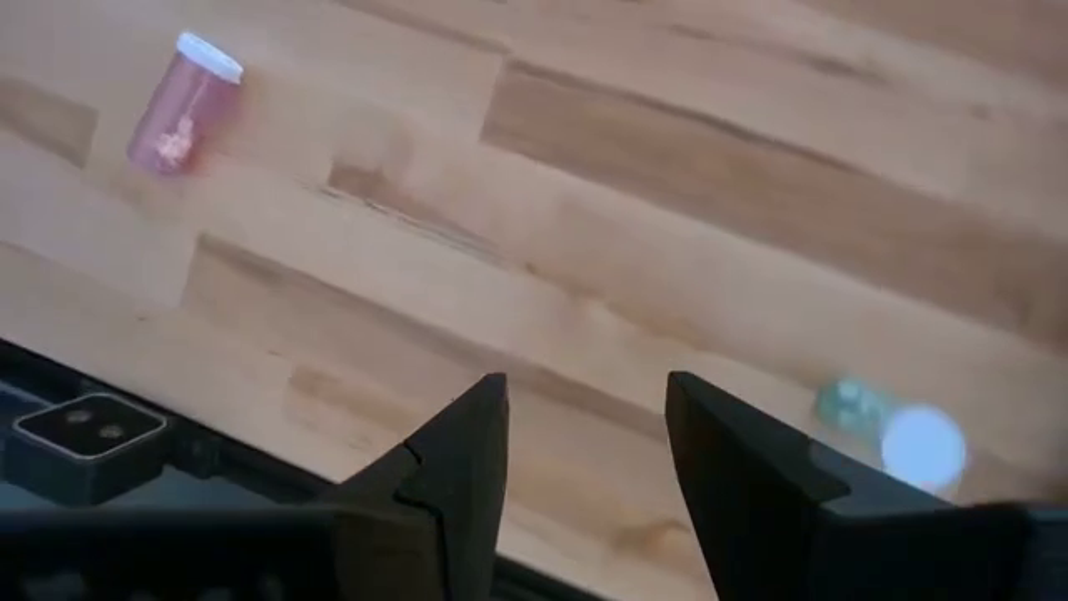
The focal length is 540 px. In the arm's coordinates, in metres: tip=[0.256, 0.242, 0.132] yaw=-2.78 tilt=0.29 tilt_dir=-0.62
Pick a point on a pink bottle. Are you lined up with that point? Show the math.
Pink bottle: at (194, 94)
Spot straight below the gripper: (619, 306)
Offset right in the picture ~ -0.204 m
Offset up in the picture ~ 0.099 m
Picture right, in the arm's axes = (cos(yaw), sin(yaw)) = (cos(-2.78), sin(-2.78)) = (-0.935, -0.354)
Picture up, in the arm's axes = (-sin(yaw), cos(yaw)) = (0.354, -0.935)
Move = offset right * picture right + offset up * picture up = -0.204 * (-0.935, -0.354) + 0.099 * (0.354, -0.935) = (0.226, -0.020) m
Goal = tip + move = (0.256, 0.242) + (0.226, -0.020) = (0.482, 0.222) m
Distance to move = sqrt(0.226**2 + (-0.020)**2) = 0.227 m
Lined up (within 0.02 m)? 0.227 >= 0.02, so no
